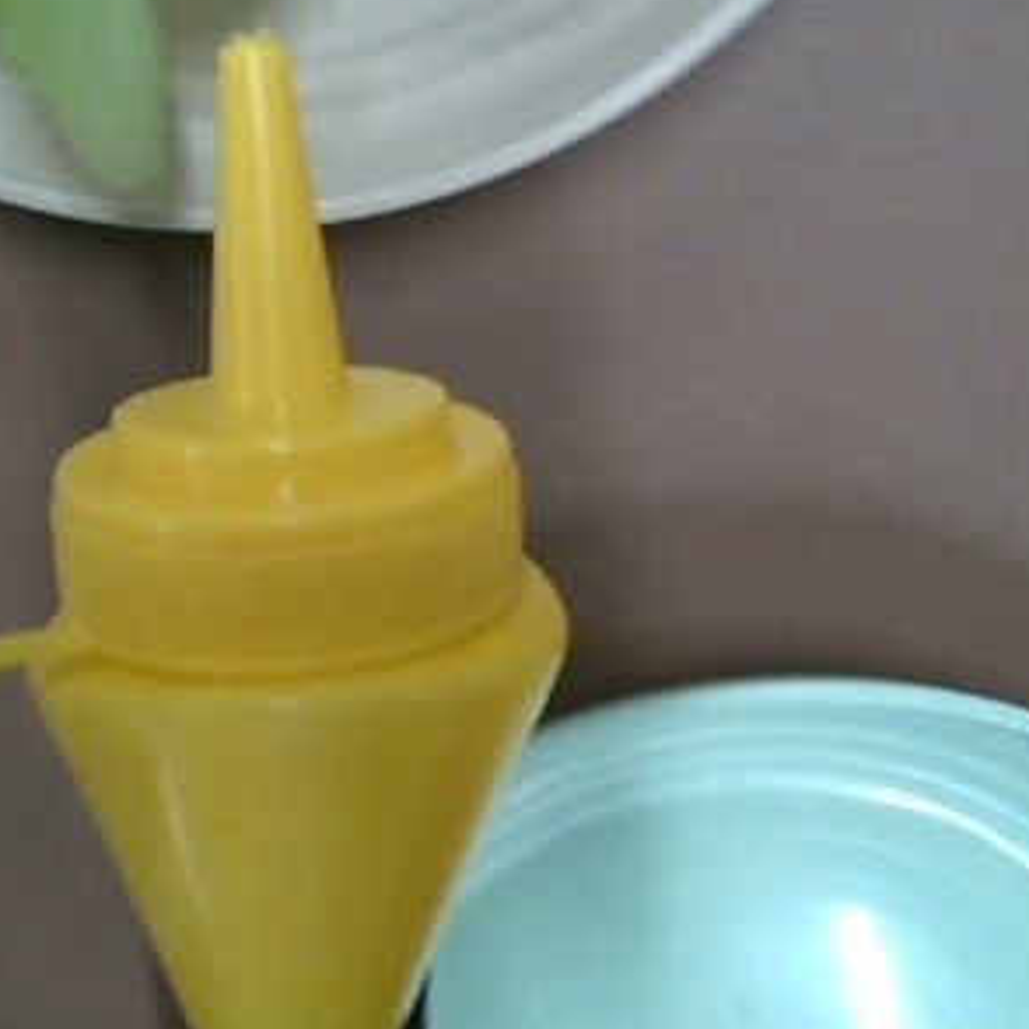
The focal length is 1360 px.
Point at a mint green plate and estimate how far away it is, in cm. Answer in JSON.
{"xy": [932, 939], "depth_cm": 22.8}
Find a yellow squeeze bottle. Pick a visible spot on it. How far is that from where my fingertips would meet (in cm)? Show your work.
Where the fingertips would meet: pixel (357, 1002), depth ≈ 16.4 cm
Yellow squeeze bottle: pixel (292, 694), depth ≈ 10.1 cm
Ahead = object depth − fingertip depth = 10.1 − 16.4 = -6.3 cm
Right of the fingertips ≈ -0.1 cm
Down from the fingertips ≈ -4.6 cm
Total distance = √(ahead² + right² + down²) = √((-6.3)² + (-0.1)² + (-4.6)²) = 7.8 cm
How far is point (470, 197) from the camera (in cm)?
20.1
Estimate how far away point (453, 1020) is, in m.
0.237
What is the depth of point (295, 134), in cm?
10.7
